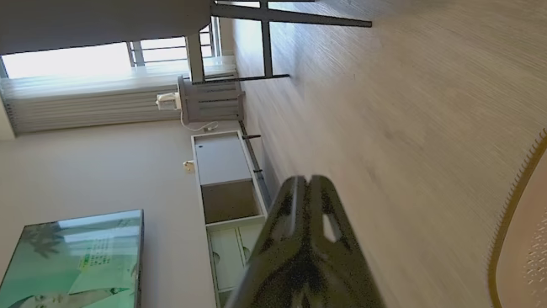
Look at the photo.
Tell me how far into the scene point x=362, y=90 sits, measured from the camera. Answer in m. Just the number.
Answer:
1.186
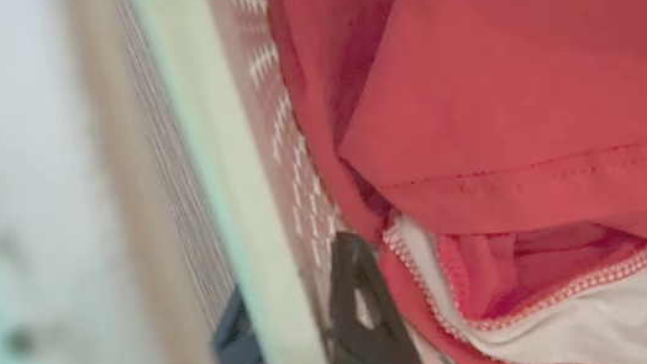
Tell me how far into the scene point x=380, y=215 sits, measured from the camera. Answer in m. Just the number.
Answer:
0.154
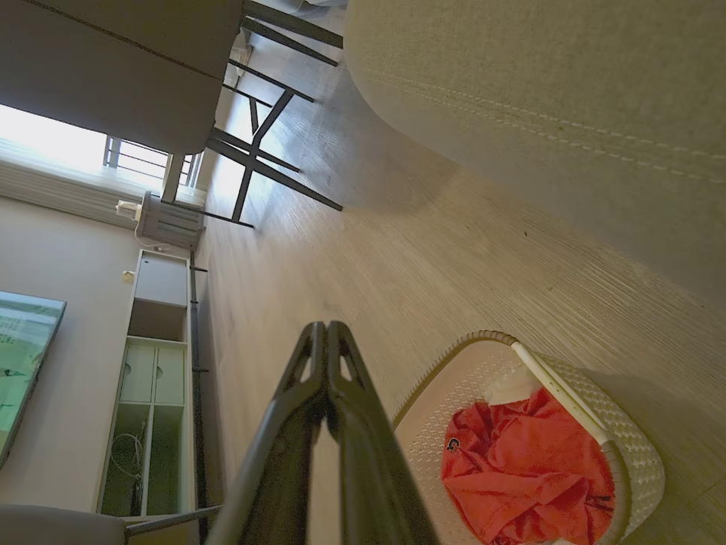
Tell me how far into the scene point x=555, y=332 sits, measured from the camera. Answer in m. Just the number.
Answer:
0.512
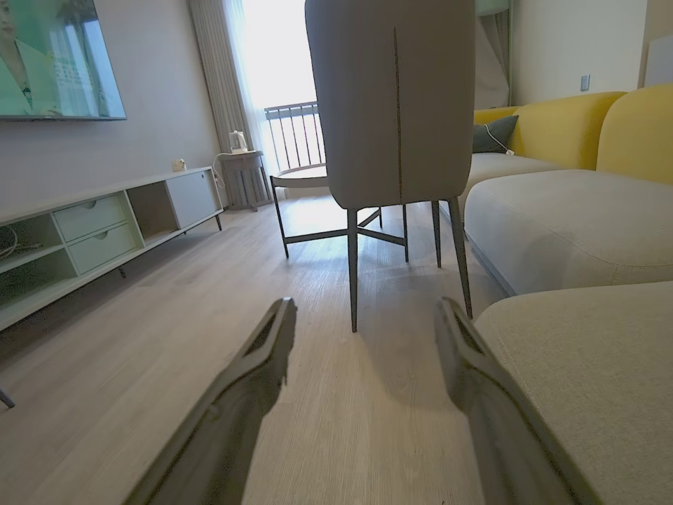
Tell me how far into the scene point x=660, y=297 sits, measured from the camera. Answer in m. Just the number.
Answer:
0.413
